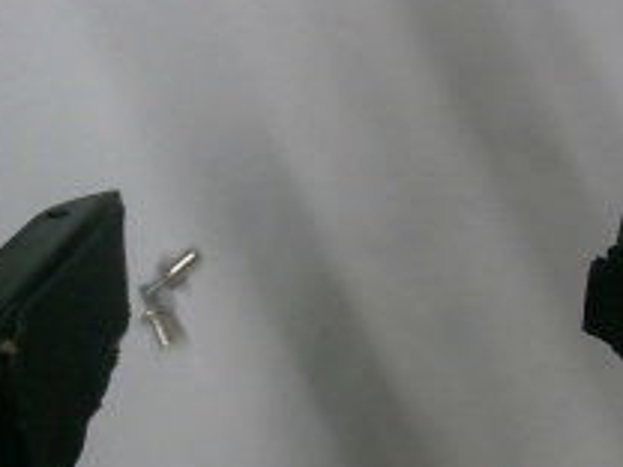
distance from camera to the spot at (510, 273)? In inches, please.

7.7 inches.

The spot at (142, 121) is how far from the camera? In inches, please.

7.4 inches.

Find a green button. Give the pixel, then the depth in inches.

No green button in this image.

